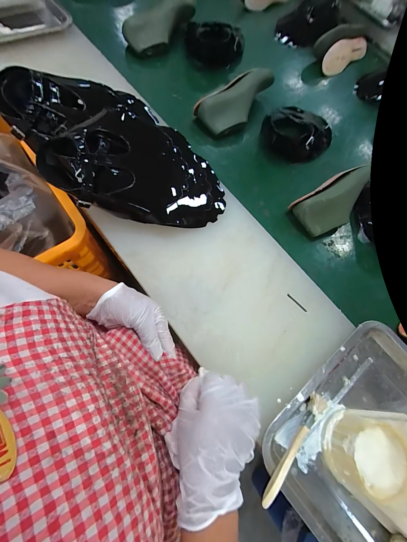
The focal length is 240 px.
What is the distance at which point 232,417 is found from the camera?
9.83 inches

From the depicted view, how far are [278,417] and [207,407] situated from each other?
0.135 m

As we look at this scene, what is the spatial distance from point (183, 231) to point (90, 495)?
0.345m

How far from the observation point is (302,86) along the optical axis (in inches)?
28.87

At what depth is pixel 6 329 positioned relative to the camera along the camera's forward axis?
0.182m

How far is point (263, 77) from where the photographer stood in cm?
58.0

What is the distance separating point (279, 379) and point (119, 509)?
0.860ft

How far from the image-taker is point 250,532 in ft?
2.880

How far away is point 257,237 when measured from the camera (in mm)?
447

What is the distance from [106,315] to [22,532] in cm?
19.7

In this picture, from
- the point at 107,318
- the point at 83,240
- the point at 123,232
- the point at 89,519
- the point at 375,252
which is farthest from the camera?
the point at 375,252

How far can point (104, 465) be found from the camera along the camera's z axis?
0.171m

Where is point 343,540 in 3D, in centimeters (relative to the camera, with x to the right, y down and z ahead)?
(17.8, 34.2, 30.0)

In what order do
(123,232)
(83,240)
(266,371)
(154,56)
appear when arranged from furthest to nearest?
(154,56) → (83,240) → (123,232) → (266,371)

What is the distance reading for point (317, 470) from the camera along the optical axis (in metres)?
0.325

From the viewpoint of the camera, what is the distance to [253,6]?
857 mm

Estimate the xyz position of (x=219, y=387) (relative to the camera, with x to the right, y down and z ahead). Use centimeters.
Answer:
(1.8, 13.4, 27.1)

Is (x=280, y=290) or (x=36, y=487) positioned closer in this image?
(x=36, y=487)

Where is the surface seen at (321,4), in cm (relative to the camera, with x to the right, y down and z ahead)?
(38.9, -87.5, 77.6)

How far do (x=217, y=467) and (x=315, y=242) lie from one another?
443mm

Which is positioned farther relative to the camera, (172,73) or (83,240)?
(172,73)

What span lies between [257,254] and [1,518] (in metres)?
0.400

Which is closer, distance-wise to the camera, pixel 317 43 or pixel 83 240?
pixel 83 240
